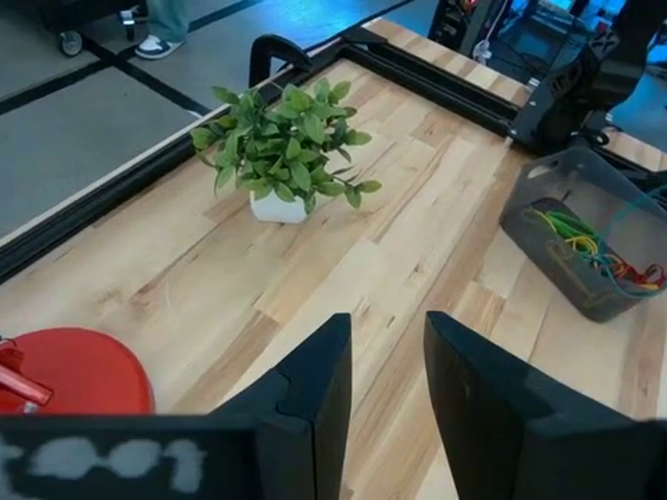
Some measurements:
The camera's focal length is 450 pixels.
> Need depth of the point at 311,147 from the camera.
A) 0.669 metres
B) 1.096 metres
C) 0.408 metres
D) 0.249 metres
C
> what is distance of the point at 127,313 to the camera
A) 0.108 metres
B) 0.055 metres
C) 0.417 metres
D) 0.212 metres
C
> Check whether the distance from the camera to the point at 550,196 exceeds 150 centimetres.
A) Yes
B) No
B
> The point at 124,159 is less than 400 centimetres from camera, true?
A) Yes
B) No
A
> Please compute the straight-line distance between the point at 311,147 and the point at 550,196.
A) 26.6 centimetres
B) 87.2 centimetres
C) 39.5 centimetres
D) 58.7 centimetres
C
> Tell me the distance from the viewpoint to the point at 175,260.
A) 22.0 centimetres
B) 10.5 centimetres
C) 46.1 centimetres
C
